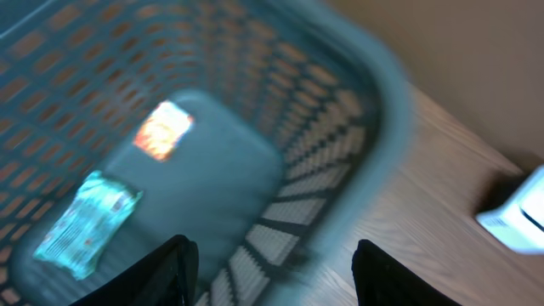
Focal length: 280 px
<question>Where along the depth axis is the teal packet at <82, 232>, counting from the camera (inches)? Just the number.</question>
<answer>13.9</answer>
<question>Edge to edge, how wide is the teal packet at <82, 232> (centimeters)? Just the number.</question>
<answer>6.9</answer>
